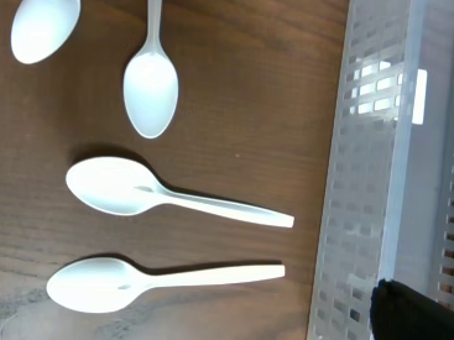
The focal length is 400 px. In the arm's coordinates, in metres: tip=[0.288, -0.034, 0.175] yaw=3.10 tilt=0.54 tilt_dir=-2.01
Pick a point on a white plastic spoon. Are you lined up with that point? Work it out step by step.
White plastic spoon: pixel (47, 12)
Where the gripper would land: (116, 218)
Error right in the picture ≈ -0.047 m
Error up in the picture ≈ 0.135 m
Picture right, in the arm's axes = (cos(yaw), sin(yaw)) = (cos(3.10), sin(3.10)) = (-0.999, 0.042)
Picture up, in the arm's axes = (-sin(yaw), cos(yaw)) = (-0.042, -0.999)
Move = error right × picture right + error up × picture up = -0.047 × (-0.999, 0.042) + 0.135 × (-0.042, -0.999) = (0.041, -0.137) m
Goal = tip + move = (0.288, -0.034) + (0.041, -0.137) = (0.329, -0.171) m
Length of the move = √(0.041² + (-0.137)²) = 0.143 m
Lined up (within 0.02 m)? 0.143 ≥ 0.02, so no
